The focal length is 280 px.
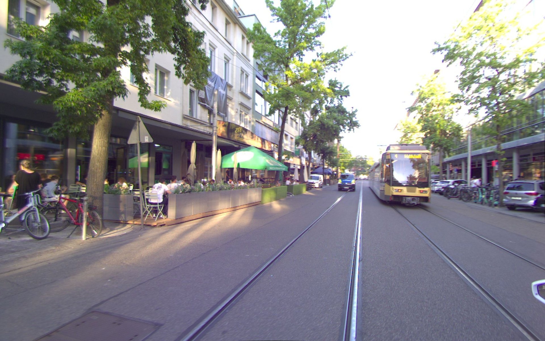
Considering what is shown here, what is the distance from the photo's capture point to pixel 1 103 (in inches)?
350

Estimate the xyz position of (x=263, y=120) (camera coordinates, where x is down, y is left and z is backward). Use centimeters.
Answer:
(-566, 123, -3142)

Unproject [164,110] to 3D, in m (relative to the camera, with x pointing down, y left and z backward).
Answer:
(-3.41, 6.29, -15.96)

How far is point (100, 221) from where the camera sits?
7.26 meters

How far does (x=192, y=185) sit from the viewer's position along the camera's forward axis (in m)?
9.84

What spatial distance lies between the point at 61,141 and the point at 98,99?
5326 millimetres

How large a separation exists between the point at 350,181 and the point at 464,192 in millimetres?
11547

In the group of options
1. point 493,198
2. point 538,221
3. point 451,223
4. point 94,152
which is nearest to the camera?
point 94,152

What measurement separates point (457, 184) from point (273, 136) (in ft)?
67.0

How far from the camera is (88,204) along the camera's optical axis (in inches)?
275

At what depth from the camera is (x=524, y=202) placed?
14.6 meters

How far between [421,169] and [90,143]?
1878 centimetres

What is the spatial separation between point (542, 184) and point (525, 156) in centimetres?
1106

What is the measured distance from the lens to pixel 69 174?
11.0 meters

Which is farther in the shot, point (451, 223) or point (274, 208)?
point (274, 208)

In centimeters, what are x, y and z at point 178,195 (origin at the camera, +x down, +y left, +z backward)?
(71, 307, -893)

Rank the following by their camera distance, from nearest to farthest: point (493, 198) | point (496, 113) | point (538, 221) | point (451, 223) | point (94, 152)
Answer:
1. point (94, 152)
2. point (451, 223)
3. point (538, 221)
4. point (496, 113)
5. point (493, 198)

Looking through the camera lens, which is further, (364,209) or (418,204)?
(418,204)

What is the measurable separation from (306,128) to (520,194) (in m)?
22.1

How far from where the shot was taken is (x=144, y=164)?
49.9 feet

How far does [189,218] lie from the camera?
949 cm

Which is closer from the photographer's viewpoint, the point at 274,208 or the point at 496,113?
the point at 274,208

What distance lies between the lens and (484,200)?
65.2ft
